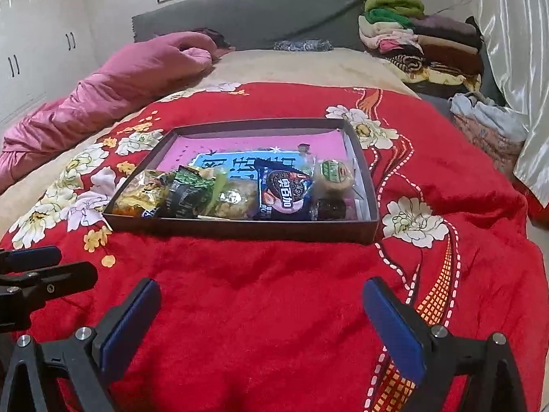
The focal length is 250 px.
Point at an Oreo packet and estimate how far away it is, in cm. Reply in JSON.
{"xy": [284, 187], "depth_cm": 24.0}
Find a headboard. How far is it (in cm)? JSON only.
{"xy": [253, 17], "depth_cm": 160.7}
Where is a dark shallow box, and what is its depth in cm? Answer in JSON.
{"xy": [361, 231], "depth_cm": 20.6}
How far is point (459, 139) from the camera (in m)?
0.332
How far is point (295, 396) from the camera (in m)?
0.133
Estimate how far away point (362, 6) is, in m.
1.372
